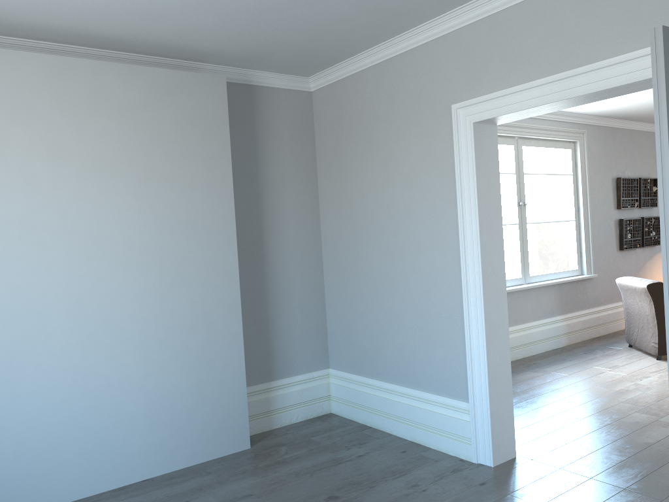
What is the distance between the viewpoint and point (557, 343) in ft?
21.9

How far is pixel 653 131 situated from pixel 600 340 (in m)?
3.33

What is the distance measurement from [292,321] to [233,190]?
1134 millimetres

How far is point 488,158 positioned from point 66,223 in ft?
8.34

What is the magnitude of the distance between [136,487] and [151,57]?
277cm

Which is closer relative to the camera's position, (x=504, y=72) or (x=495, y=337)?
(x=504, y=72)

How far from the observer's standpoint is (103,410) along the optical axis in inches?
137

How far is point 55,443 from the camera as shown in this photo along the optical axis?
3330 millimetres

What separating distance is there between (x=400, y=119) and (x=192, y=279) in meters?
1.77

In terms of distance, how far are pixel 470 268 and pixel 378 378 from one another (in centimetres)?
127

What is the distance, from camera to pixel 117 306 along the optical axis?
3.55 meters

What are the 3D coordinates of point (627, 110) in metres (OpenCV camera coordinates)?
(3.52, -1.64, 6.95)

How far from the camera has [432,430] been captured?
12.6 feet

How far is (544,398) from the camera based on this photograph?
15.7 ft

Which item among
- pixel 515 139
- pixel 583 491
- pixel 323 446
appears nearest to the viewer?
pixel 583 491

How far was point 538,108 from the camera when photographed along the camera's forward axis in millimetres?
3152

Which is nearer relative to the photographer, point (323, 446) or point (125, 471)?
point (125, 471)

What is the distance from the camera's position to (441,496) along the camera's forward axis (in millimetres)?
3143

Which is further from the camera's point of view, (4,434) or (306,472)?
(306,472)

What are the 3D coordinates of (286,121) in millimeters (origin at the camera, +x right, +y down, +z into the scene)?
(-384, -1001, 4631)

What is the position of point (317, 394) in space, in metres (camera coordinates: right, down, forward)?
(-0.14, 1.19, 4.70)

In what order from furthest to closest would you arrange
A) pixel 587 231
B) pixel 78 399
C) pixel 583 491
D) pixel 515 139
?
pixel 587 231 → pixel 515 139 → pixel 78 399 → pixel 583 491

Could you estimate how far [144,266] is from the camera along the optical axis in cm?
366
